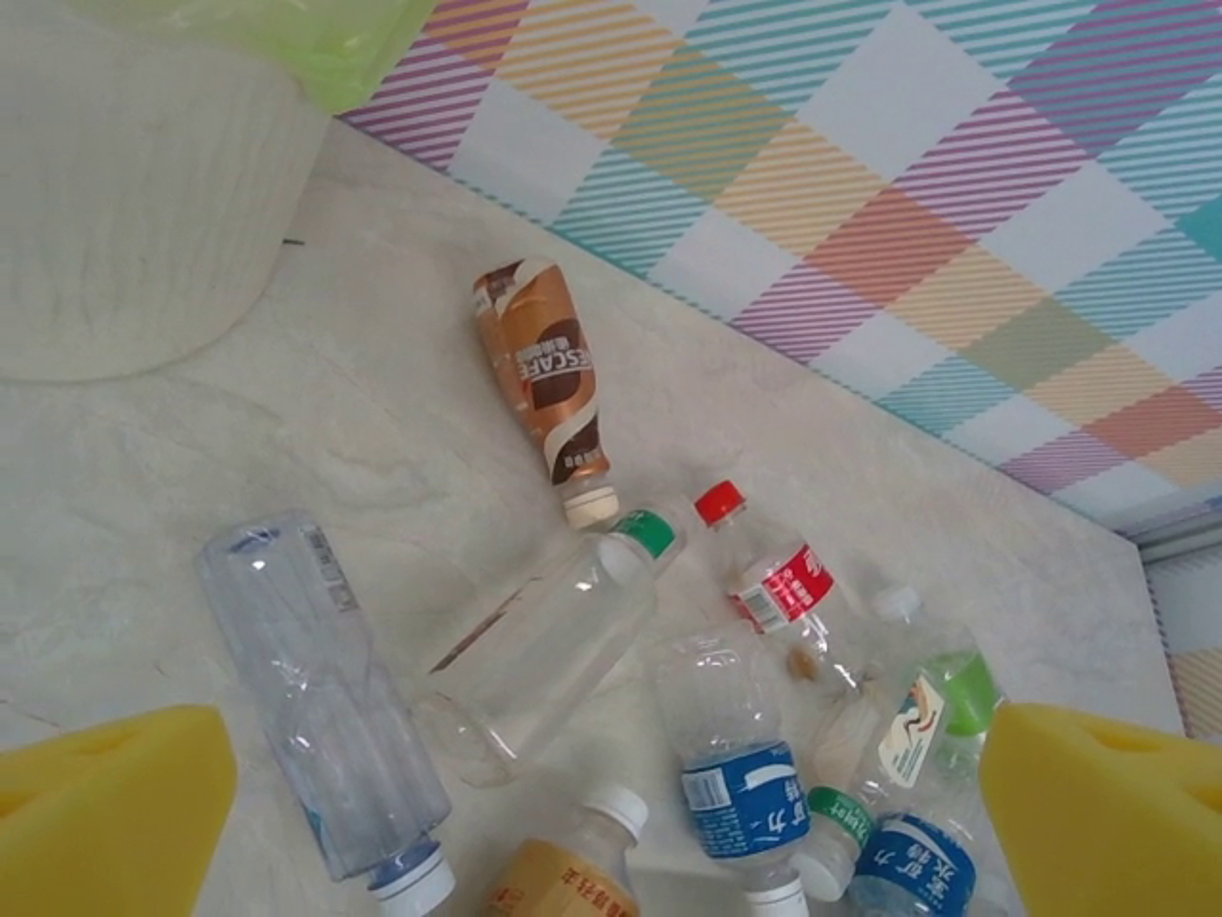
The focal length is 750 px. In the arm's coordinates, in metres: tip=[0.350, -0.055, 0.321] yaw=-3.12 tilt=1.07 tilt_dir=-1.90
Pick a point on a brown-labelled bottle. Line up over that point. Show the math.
Brown-labelled bottle: at (545, 363)
Spot straight below the gripper: (236, 845)
Gap right in the image ≈ 0.106 m
Gap up in the image ≈ 0.253 m
Image right, in the arm's axes = (cos(yaw), sin(yaw)) = (cos(-3.12), sin(-3.12)) = (-1.000, -0.022)
Image up, in the arm's axes = (-sin(yaw), cos(yaw)) = (0.022, -1.000)
Move = gap right × image right + gap up × image up = 0.106 × (-1.000, -0.022) + 0.253 × (0.022, -1.000) = (-0.100, -0.255) m
Goal = tip + move = (0.350, -0.055) + (-0.100, -0.255) = (0.250, -0.310) m
Distance to move = √((-0.100)² + (-0.255)²) = 0.274 m
Lined up before moving (within 0.02 m)? 0.274 ≥ 0.02, so no
